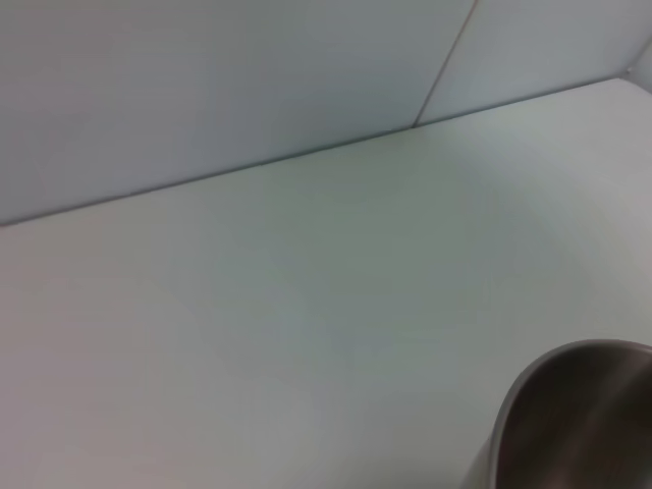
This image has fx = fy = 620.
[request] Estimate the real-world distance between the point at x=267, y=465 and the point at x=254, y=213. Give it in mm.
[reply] 157
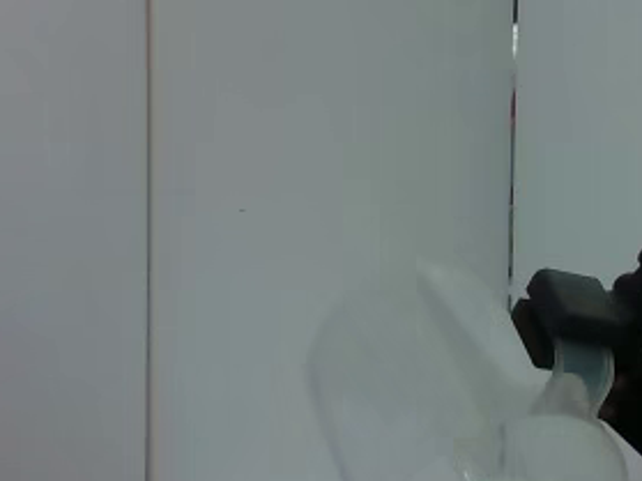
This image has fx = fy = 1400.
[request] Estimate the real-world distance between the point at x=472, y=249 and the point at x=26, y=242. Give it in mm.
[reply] 425
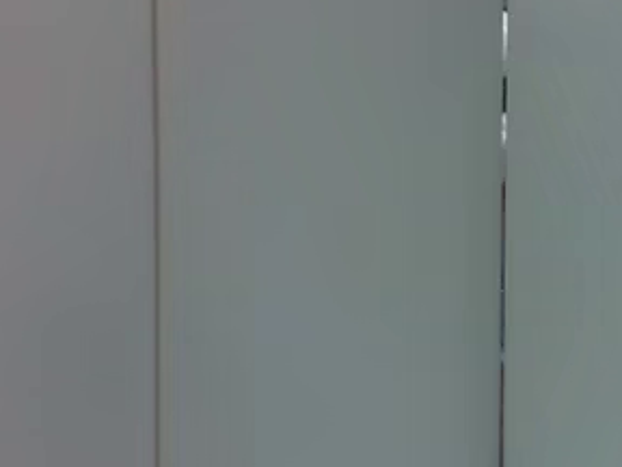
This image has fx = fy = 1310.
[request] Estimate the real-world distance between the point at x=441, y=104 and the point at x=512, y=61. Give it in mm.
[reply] 108
